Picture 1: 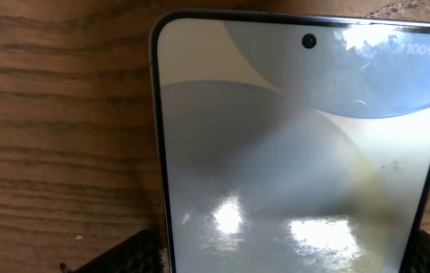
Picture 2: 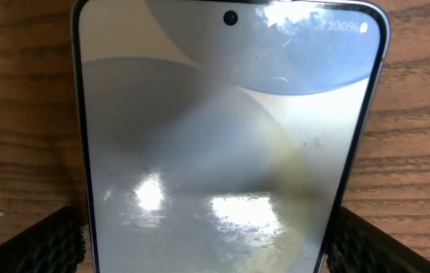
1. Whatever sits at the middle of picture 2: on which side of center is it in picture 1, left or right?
Right.
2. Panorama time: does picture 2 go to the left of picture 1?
No.
